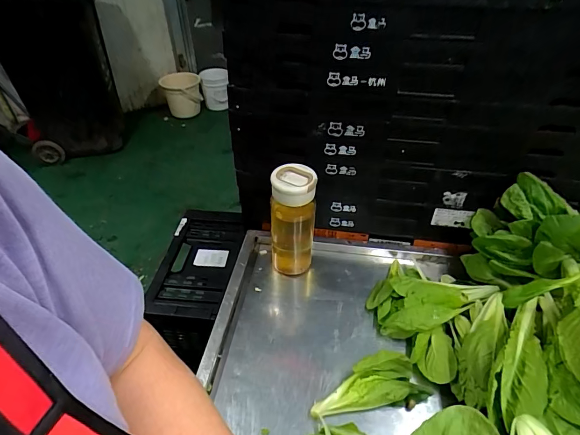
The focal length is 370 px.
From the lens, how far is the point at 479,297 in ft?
1.84

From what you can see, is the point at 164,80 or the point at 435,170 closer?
the point at 435,170

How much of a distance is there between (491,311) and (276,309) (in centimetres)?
32.5

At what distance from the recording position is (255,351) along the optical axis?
0.56 metres

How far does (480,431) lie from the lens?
286mm

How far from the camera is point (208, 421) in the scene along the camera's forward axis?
12.55 inches

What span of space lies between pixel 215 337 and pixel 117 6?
2.61 meters

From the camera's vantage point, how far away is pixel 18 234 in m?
0.20

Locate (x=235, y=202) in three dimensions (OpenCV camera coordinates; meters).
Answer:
(-0.325, -0.090, 2.170)

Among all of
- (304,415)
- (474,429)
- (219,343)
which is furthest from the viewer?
(219,343)

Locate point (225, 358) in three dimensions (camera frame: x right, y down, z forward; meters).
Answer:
(-0.096, 0.212, 0.549)

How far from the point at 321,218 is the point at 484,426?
1.485 feet

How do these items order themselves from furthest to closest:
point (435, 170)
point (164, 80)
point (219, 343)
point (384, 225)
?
1. point (164, 80)
2. point (384, 225)
3. point (435, 170)
4. point (219, 343)

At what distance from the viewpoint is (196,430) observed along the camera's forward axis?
0.31 metres

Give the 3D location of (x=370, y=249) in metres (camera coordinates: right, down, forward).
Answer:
(0.156, 0.062, 0.710)

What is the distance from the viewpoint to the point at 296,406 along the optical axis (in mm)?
503

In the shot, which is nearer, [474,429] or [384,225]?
[474,429]

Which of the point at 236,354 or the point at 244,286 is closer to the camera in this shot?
the point at 236,354

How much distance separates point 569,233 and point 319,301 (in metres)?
0.37

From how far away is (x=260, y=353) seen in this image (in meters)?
0.56

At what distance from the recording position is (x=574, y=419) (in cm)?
37.8

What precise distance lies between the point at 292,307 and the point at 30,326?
46.7cm

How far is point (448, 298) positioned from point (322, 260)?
0.815 feet
